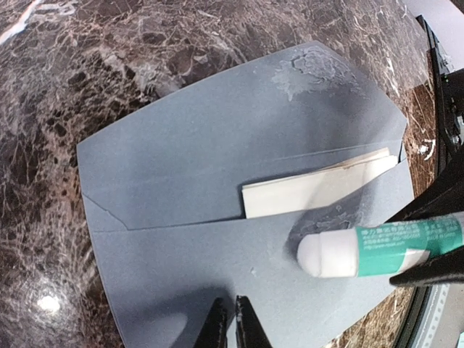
Relative move from jaws to the teal-and-white glue stick at pixel [388, 248] (cm)?
right 6.3 centimetres / up 2.6 centimetres / forward 0.1 centimetres
Relative to the gripper, how far over to the left or right is the white cap at pixel [328, 254] (cm)?
right 4.0 centimetres
Vertical offset of the white cap at pixel [328, 254] w.r.t. gripper axis, gripper frame. [cm]
up 1.9 centimetres
